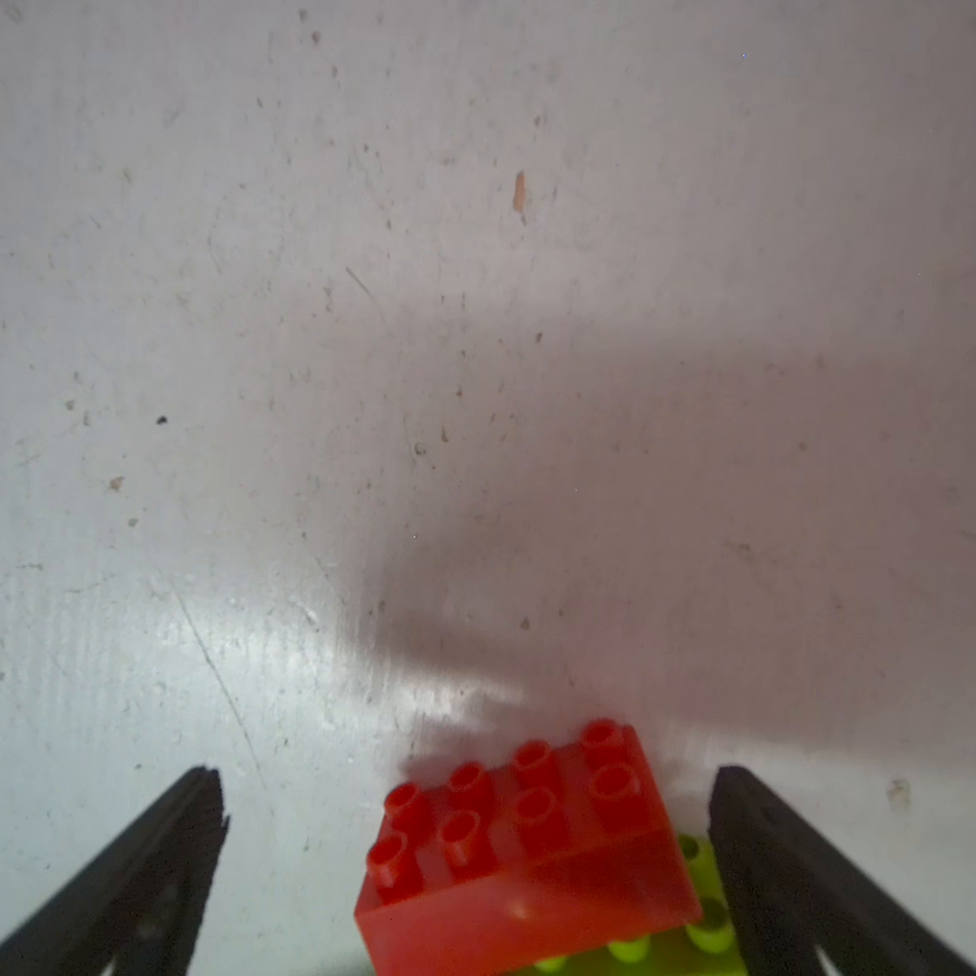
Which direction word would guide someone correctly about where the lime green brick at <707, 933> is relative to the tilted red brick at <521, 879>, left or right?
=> right
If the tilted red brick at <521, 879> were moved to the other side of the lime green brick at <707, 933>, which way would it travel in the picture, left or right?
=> right
